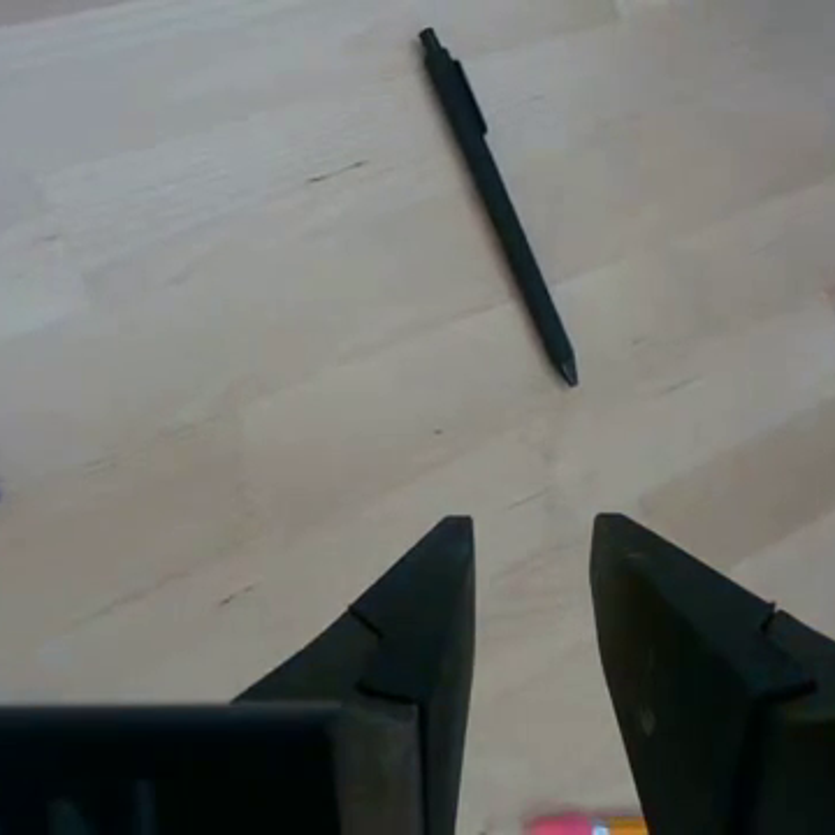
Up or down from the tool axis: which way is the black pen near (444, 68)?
The gripper should go up.
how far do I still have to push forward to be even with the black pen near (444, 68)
Something like 21.6 centimetres.
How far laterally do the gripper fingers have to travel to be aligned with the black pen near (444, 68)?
Around 1.7 centimetres left.
